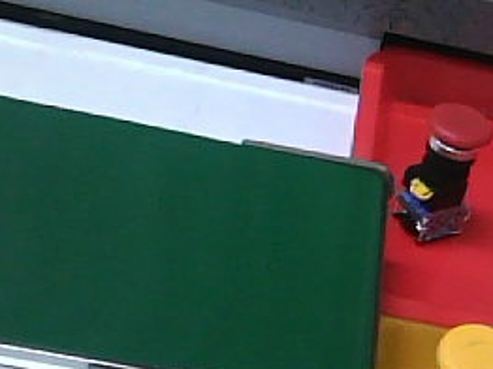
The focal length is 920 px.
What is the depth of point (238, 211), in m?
0.428
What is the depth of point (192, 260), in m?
0.400
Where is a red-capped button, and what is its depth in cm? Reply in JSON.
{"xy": [458, 123], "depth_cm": 50.5}
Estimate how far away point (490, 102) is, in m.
0.639
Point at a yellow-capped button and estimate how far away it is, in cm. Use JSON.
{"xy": [482, 364], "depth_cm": 38.0}
